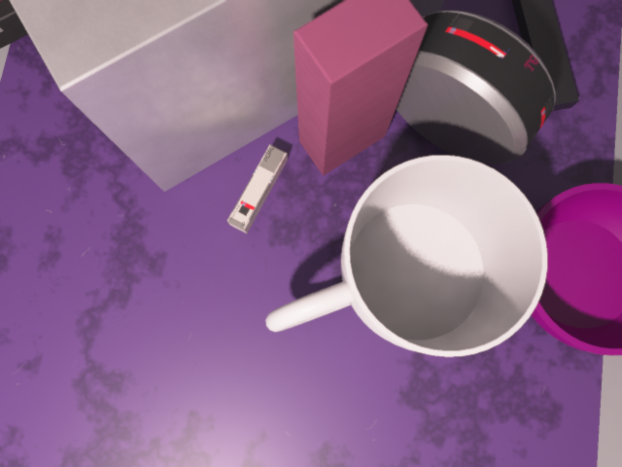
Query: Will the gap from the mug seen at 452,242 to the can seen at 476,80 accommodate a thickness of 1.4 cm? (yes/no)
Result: yes
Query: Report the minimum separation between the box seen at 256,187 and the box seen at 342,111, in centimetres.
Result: 1.2
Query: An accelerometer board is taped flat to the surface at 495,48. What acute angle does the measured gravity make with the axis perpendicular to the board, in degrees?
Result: 2
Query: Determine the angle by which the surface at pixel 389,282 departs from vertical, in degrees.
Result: 90
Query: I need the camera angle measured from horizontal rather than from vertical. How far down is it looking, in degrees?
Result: 80
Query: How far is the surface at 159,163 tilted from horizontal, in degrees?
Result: 90
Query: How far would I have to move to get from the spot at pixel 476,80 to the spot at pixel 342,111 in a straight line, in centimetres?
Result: 6.3
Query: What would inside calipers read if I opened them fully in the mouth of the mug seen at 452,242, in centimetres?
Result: 8.4
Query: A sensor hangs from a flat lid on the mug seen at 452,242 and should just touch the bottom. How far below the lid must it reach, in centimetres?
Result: 7.1
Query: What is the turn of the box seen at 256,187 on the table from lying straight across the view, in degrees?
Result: 62
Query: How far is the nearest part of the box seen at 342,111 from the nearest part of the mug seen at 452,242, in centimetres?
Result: 3.2
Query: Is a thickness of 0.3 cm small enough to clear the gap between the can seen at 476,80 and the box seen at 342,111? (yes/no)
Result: yes
